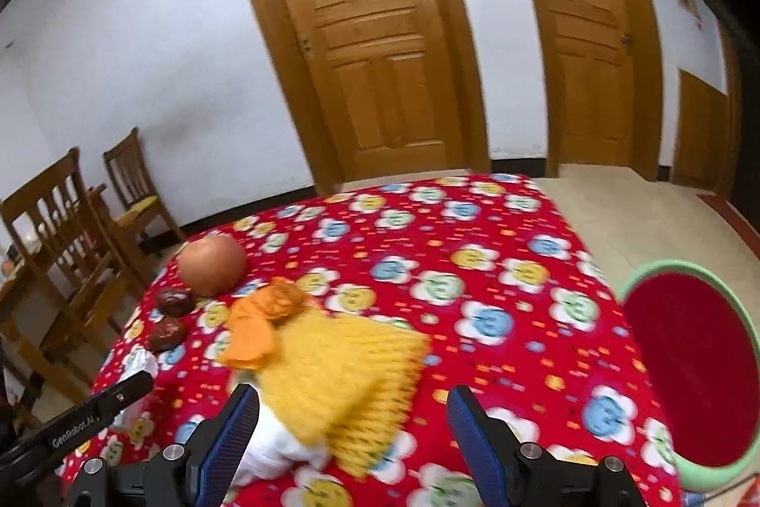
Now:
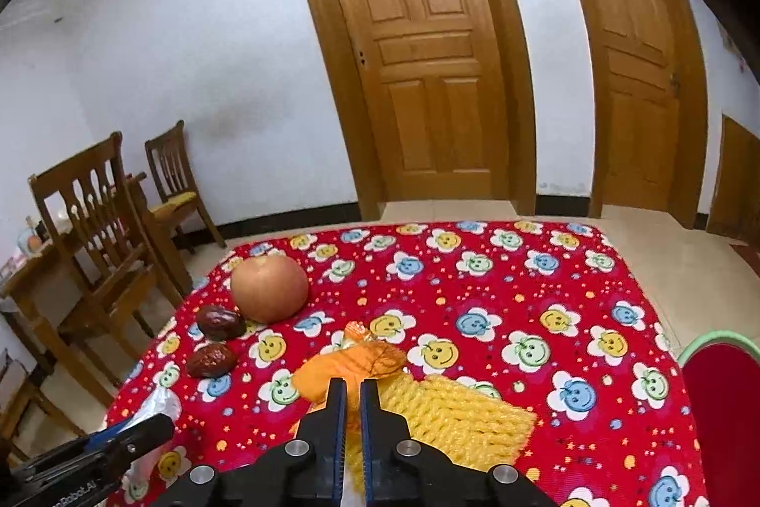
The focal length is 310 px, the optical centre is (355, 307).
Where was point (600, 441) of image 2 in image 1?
[519, 364]
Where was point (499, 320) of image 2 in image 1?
[413, 264]
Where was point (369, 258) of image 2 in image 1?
[299, 228]
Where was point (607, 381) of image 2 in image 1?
[525, 307]
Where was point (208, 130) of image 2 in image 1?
[163, 133]
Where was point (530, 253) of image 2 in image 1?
[449, 203]
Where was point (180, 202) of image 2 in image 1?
[142, 207]
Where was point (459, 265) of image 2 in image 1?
[379, 223]
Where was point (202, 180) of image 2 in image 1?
[162, 183]
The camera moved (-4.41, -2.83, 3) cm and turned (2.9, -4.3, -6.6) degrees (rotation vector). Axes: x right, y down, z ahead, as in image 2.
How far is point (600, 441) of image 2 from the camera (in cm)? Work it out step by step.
In image 1: (519, 364)
Lens distortion: too large to triangulate
Estimated depth ≈ 13.7 cm
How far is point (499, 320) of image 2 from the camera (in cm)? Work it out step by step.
In image 1: (413, 264)
Lens distortion: too large to triangulate
Estimated depth ≈ 23.8 cm
